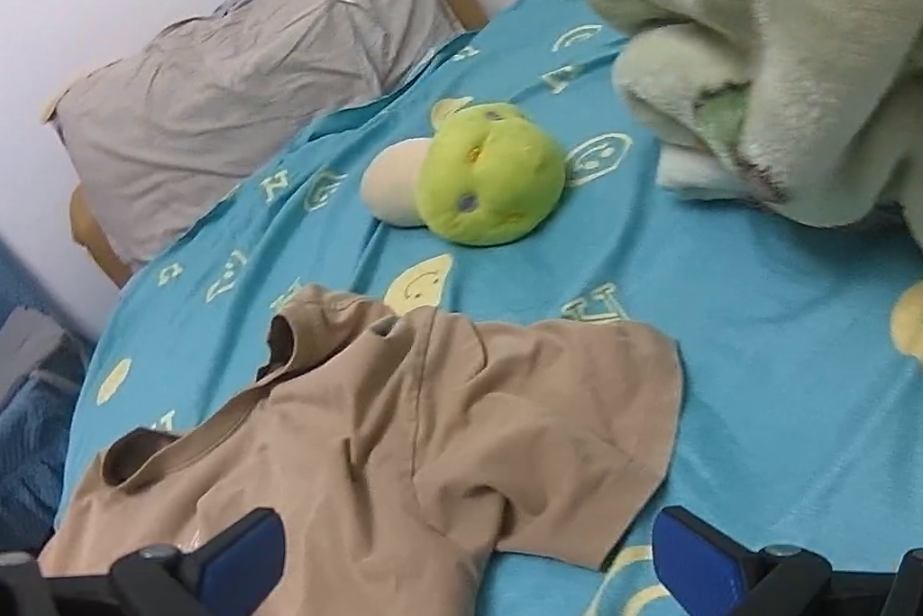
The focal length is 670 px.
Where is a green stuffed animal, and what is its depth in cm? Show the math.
Location: (486, 179)
Edges: (437, 130), (501, 244)
Apparent size = √((501 - 437)² + (244 - 130)²) = 131 px
Real size ≈ 10.7 cm
Depth = focal length · real size / apparent size = 670 · 10.7 / 131 = 54.7 cm
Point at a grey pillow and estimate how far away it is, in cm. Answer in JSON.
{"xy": [160, 133], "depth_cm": 94.5}
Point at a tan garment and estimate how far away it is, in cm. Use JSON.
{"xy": [411, 446], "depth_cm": 36.6}
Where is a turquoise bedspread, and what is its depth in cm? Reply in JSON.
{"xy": [827, 427], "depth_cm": 27.9}
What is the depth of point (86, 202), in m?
1.021
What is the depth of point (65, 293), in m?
1.226
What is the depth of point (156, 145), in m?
0.950
